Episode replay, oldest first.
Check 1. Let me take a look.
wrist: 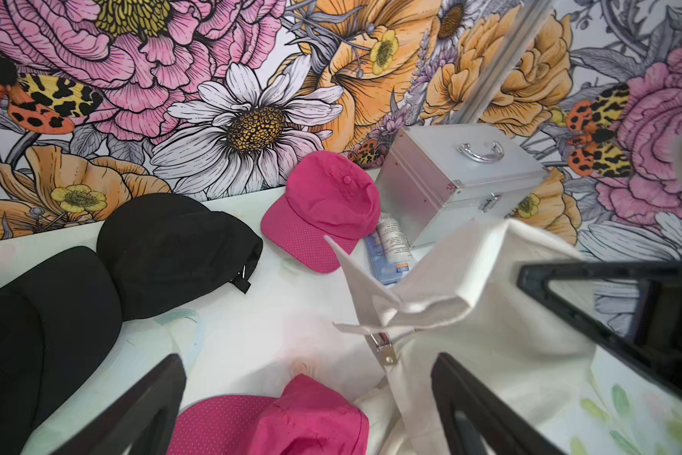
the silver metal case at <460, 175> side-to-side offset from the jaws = right by 239mm
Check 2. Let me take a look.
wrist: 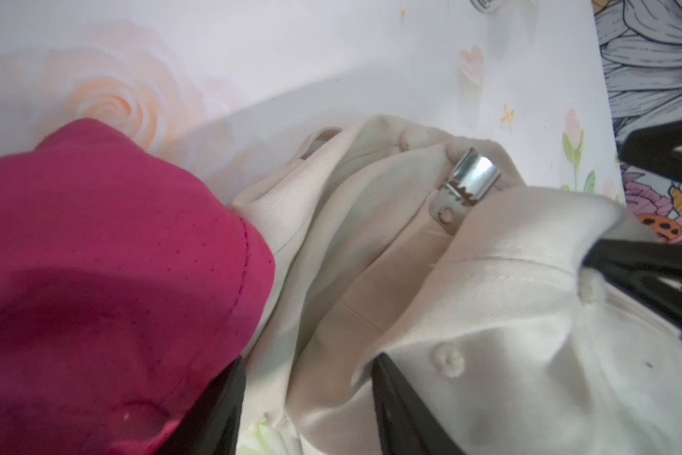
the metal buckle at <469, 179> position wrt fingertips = right by 71mm; up by 52mm; forward by 50mm
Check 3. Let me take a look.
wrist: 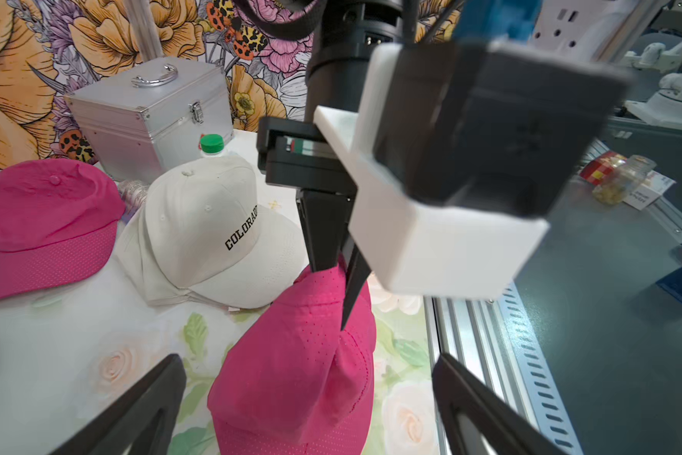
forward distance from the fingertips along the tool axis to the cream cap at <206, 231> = 236mm
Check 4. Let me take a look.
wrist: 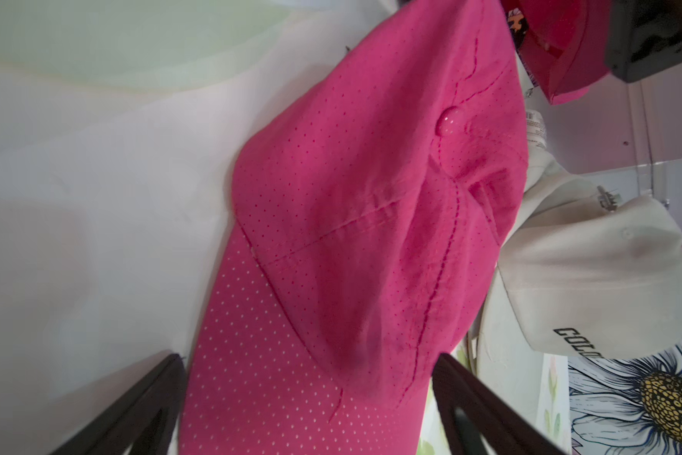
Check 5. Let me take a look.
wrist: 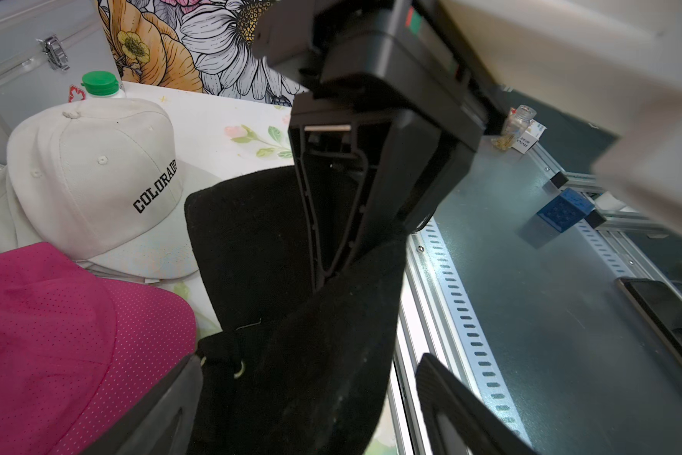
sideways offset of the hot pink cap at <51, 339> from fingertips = left by 202mm
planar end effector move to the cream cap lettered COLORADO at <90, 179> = left by 217mm; up by 9mm
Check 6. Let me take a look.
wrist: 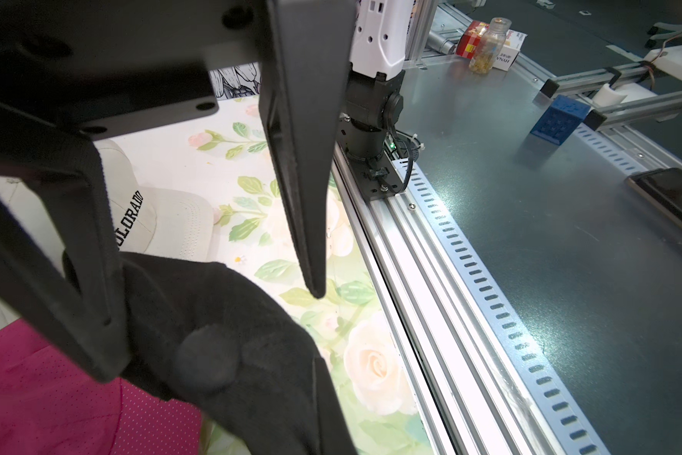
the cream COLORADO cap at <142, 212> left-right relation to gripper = left
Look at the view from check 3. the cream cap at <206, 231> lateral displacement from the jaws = left by 138mm
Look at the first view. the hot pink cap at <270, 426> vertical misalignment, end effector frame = down by 201mm
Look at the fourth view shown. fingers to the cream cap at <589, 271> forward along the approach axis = 103mm
